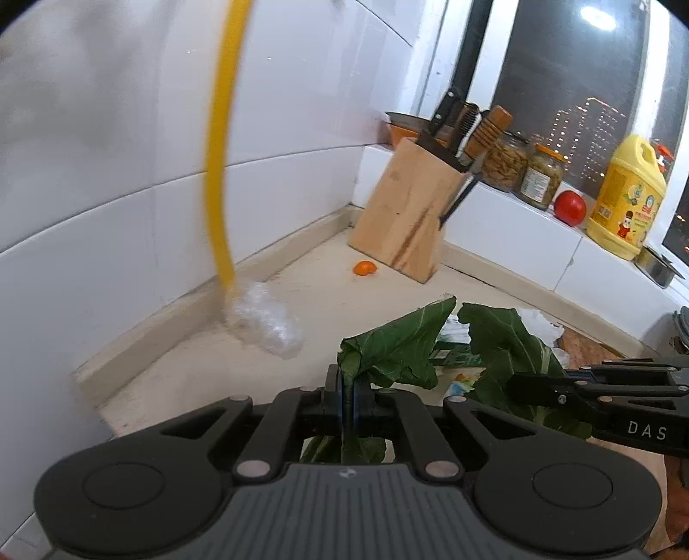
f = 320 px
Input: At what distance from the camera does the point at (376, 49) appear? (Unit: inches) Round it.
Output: Somewhere near 16 in.
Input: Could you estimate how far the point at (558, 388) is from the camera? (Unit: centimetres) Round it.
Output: Roughly 14 cm from the viewpoint.
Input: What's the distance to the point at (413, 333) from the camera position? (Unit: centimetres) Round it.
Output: Its depth is about 17 cm.
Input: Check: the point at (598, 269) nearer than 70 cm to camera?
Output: yes
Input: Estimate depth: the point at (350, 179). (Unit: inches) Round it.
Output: The depth is 23 in.
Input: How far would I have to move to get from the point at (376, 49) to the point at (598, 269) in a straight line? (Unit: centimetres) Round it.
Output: Approximately 56 cm.
